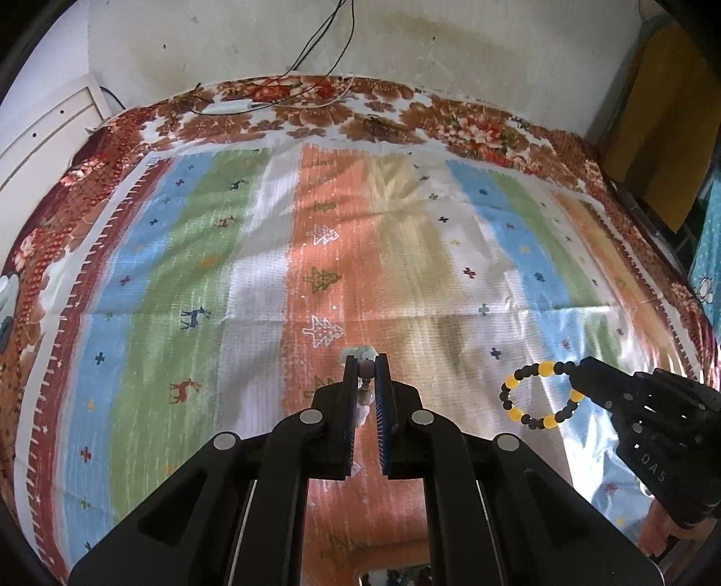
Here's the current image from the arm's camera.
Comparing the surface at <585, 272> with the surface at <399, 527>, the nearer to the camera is the surface at <399, 527>.
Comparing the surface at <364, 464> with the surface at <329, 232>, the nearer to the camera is the surface at <364, 464>.
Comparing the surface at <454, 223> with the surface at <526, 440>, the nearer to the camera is the surface at <526, 440>.
